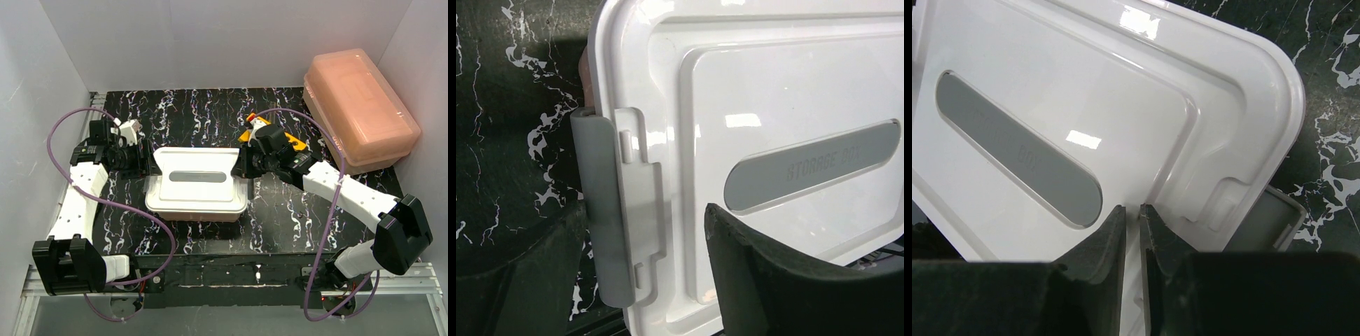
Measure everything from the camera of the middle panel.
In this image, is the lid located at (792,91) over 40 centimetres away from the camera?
no
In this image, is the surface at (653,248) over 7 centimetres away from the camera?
yes
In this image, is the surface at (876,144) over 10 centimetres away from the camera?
yes
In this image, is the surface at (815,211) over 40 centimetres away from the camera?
no
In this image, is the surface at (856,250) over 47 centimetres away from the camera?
no
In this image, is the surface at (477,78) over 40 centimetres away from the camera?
no
